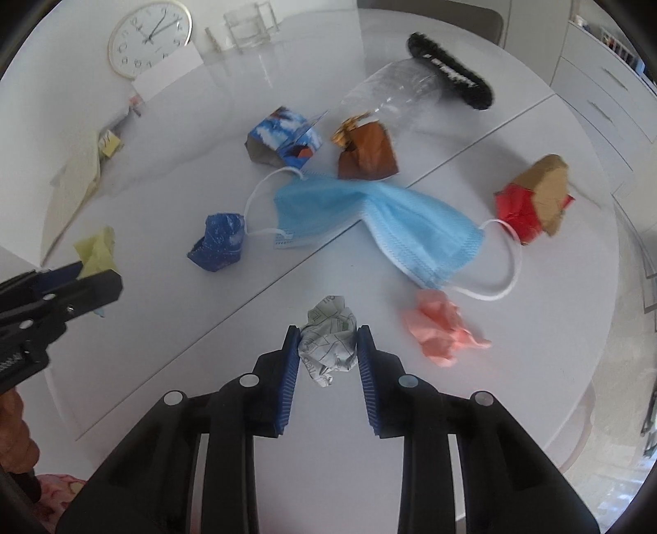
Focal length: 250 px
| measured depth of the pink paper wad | 134 mm |
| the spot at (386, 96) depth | 192 mm |
